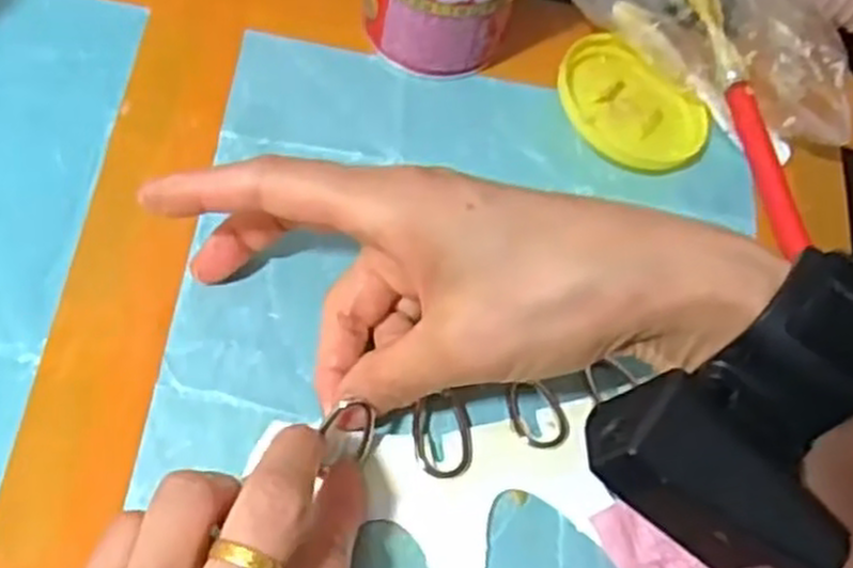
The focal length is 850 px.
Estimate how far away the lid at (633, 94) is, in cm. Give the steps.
Opposite edges: (562, 57), (694, 160)
True size ~ 7.0 cm
Size in the image = sqrt((694 - 562)**2 + (160 - 57)**2) = 167 px
Depth = focal length * true size / size in the image = 850 * 7.0 / 167 = 35.6 cm
